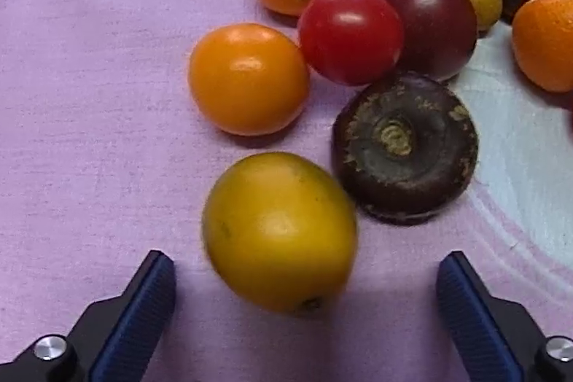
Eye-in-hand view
A grasp on the orange at (248, 72) requires a jaw opening of about 1.4 inches.
The orange at (248, 72) sits 4.9 inches from the camera.
